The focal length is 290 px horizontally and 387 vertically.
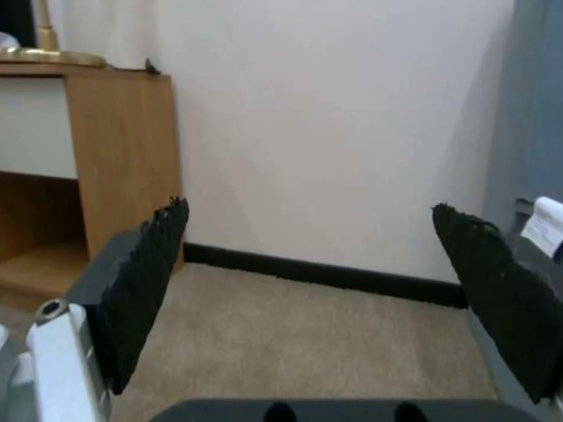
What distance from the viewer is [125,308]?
8.1cm

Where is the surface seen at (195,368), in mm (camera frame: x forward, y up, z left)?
(592, -240, 174)

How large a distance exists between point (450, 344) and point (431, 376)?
0.12m

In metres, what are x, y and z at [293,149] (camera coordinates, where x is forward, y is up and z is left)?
(0.803, 0.126, -0.033)

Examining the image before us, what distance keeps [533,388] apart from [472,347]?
27.77 inches

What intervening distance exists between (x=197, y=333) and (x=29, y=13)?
968 mm

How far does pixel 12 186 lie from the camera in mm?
795

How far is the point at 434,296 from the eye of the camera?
768 millimetres

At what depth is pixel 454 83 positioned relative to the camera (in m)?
0.67

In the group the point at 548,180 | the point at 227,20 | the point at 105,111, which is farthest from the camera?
the point at 227,20

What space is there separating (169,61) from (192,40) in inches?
3.59

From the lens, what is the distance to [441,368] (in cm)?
59.7

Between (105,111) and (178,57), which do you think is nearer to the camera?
(105,111)

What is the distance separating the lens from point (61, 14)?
0.93m

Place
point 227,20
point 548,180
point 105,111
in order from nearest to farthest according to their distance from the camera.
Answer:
point 548,180 → point 105,111 → point 227,20

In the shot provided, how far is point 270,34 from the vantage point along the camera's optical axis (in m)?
0.76

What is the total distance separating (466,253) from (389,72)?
0.69 meters

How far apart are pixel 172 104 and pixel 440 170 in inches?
29.04

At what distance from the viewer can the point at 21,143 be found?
61.1 centimetres

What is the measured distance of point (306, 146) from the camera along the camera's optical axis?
791 mm

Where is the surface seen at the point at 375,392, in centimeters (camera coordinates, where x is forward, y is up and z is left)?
(55.2, -25.9, -17.9)

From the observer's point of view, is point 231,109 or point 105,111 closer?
point 105,111

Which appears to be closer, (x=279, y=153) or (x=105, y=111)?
(x=105, y=111)
